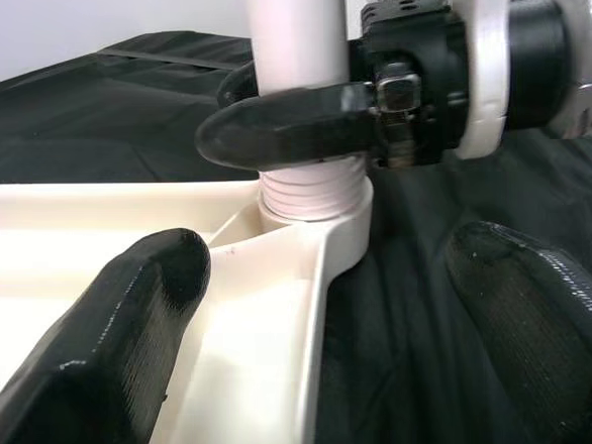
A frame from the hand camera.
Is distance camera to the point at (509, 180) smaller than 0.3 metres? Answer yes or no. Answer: Yes
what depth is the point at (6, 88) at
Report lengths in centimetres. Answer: Depth: 47.3 centimetres.
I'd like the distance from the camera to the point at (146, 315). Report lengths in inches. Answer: I'd say 2.6 inches.
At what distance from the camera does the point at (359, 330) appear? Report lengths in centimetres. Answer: 17.3 centimetres or so.
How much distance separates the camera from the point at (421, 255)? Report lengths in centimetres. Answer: 20.4 centimetres from the camera.
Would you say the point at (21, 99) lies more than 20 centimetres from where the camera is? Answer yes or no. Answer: Yes
